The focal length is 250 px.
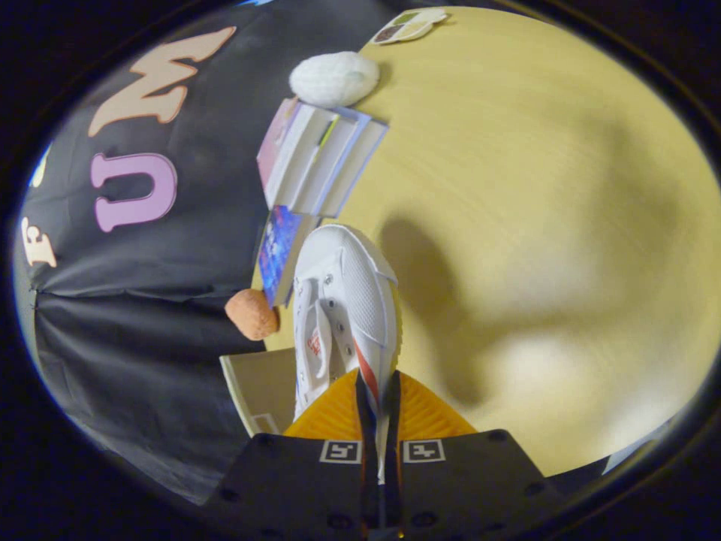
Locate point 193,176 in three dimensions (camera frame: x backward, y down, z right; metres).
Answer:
(-0.544, -0.314, -0.491)

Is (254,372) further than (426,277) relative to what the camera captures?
Yes

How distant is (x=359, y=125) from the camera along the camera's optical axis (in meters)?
0.26

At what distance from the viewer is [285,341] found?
1.878 feet

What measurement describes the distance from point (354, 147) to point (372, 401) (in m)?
0.31

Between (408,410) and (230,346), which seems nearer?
(408,410)

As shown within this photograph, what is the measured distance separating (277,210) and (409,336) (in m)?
0.39

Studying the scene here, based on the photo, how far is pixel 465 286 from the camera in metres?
0.21

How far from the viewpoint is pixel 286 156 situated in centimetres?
28.9

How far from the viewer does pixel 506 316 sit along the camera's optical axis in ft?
0.58

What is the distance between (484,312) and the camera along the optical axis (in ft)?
0.64

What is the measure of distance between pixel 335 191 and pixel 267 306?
15.73 inches

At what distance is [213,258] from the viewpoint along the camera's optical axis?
0.80 meters

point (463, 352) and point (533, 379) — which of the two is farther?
point (463, 352)

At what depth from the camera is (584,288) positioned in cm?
12.6

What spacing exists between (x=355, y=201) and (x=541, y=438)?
1.303 feet

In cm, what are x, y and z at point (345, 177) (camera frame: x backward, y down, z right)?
(-31.1, -14.4, -2.2)

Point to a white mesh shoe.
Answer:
(345, 301)
